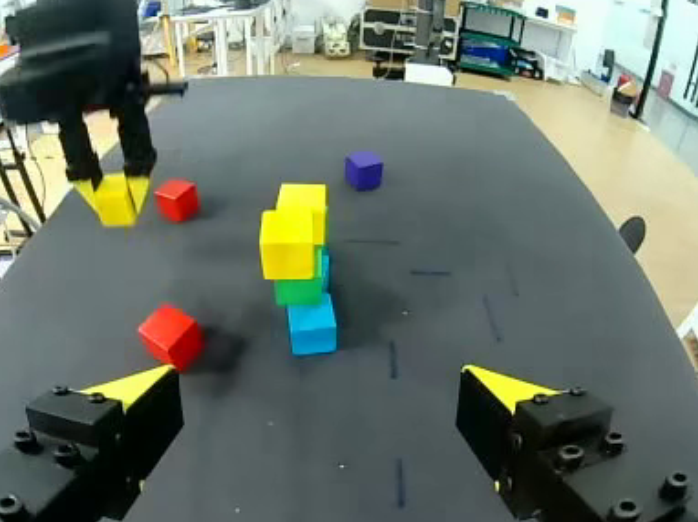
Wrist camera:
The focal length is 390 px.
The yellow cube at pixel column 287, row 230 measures 0.029 m across.
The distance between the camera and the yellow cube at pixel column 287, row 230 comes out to 0.218 m.
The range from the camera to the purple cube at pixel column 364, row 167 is 0.398 m.
